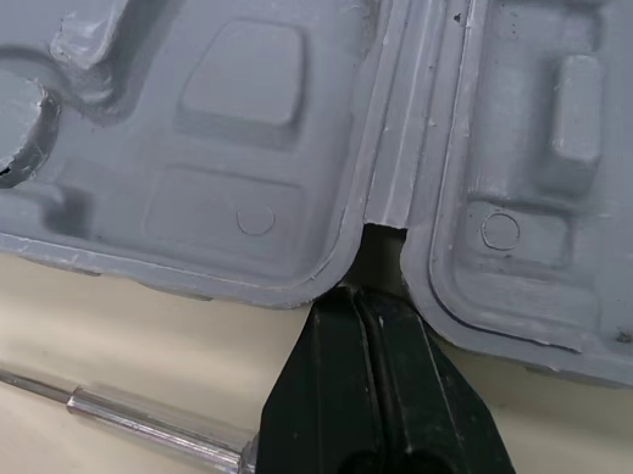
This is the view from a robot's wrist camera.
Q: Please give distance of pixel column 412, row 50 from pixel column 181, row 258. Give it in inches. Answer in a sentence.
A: I'd say 2.5 inches.
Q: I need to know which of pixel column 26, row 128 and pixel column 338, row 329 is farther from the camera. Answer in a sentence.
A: Pixel column 26, row 128 is the farther one.
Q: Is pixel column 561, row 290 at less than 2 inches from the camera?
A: No
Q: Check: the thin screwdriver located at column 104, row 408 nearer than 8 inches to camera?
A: Yes
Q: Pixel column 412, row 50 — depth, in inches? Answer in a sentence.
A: Pixel column 412, row 50 sits about 3.8 inches away.
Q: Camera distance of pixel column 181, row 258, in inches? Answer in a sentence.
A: The camera is 4.0 inches from pixel column 181, row 258.
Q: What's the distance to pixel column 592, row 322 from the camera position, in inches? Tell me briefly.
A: About 3.6 inches.
